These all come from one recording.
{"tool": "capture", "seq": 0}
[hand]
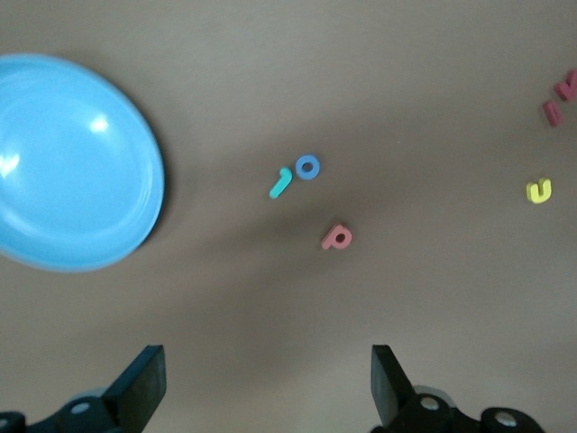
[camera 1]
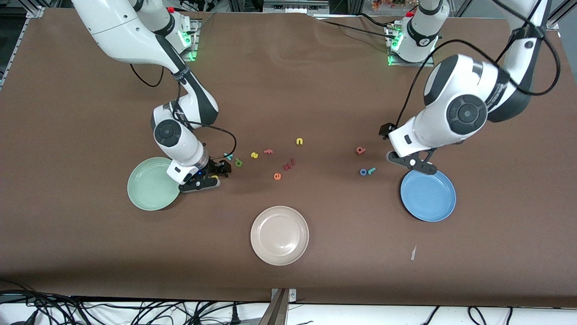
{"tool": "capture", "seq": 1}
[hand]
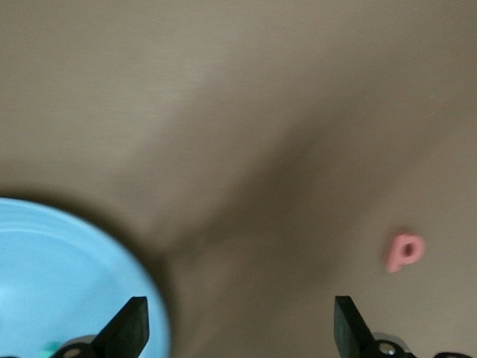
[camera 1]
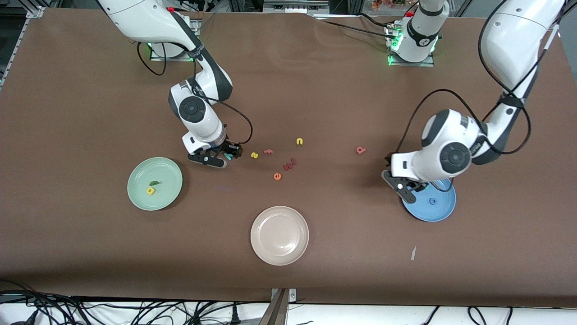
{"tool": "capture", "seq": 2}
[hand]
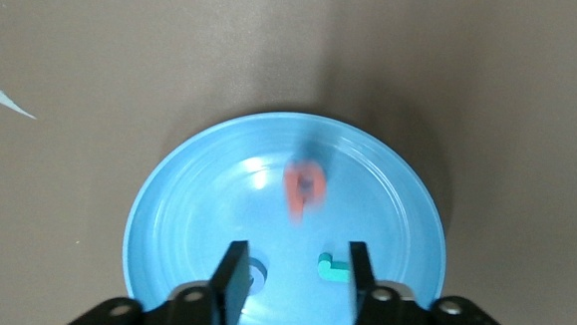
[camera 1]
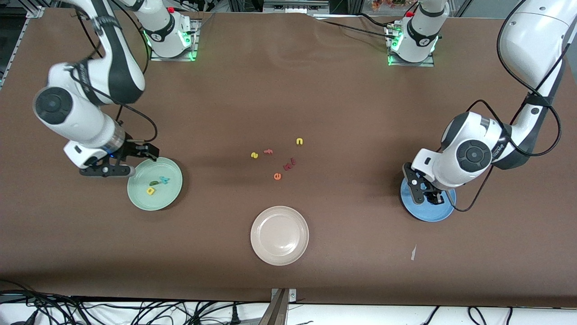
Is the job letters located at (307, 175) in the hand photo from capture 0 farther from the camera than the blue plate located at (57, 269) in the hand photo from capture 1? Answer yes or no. yes
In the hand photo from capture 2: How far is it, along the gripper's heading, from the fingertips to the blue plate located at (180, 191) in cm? roughly 7.4 cm
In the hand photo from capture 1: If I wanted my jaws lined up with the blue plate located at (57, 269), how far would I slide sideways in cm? 12.7 cm left
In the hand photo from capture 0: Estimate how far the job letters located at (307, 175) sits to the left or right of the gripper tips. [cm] 2.7 cm right
